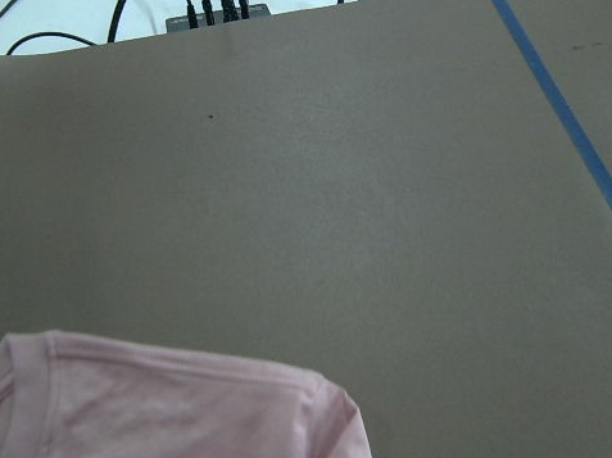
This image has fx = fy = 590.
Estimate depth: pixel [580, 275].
321 millimetres.
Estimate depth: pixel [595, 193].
345 millimetres.
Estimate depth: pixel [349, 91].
376 millimetres.
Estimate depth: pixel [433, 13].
412 millimetres.
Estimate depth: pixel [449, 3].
418 millimetres.
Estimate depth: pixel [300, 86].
377 millimetres.
